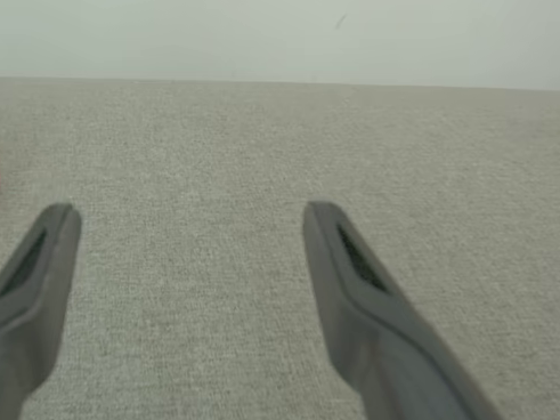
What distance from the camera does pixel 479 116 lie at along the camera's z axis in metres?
0.436

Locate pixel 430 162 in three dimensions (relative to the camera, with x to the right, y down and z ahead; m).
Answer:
(0.088, -0.029, 0.357)

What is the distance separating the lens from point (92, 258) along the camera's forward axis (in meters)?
0.243

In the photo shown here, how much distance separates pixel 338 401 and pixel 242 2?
1.650ft

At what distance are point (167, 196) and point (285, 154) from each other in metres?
0.083

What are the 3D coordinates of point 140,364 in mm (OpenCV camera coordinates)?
(-51, 56, 209)

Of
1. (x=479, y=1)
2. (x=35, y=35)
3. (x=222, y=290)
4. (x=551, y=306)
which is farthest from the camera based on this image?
(x=479, y=1)

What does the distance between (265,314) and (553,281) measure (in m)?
0.138

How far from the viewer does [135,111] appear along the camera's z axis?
14.30 inches

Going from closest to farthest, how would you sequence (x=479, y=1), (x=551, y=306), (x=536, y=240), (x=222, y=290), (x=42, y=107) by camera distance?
1. (x=222, y=290)
2. (x=551, y=306)
3. (x=536, y=240)
4. (x=42, y=107)
5. (x=479, y=1)

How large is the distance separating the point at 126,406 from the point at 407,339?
0.146 m

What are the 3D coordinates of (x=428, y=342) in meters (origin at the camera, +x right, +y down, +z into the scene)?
(0.018, 0.016, 0.077)

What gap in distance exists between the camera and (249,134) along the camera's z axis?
356mm

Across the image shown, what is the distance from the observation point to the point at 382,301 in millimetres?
83

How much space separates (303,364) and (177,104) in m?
0.217

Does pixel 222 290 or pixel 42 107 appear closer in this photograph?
pixel 222 290

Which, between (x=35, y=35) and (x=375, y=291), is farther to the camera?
(x=35, y=35)

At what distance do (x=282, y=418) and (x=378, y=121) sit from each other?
242 millimetres

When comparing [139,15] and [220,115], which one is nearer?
[220,115]

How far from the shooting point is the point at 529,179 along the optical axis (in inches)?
14.23

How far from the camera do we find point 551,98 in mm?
513

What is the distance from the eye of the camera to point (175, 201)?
28.5 centimetres

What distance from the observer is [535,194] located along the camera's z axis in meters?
0.346
